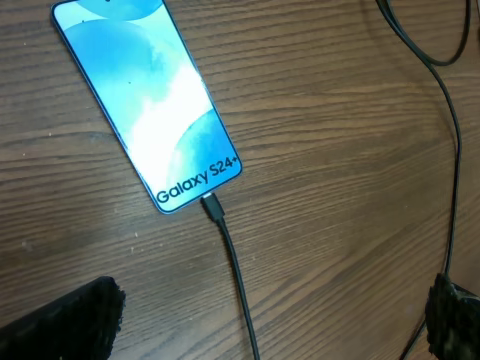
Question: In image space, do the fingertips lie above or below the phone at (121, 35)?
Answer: Below.

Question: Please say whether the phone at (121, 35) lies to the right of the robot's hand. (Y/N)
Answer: N.

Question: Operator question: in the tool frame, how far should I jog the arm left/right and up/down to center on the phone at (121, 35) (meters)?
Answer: Left: 0.110 m and up: 0.064 m.

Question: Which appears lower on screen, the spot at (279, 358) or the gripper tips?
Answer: The spot at (279, 358).

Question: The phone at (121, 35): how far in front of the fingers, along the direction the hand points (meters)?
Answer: About 0.178 m.

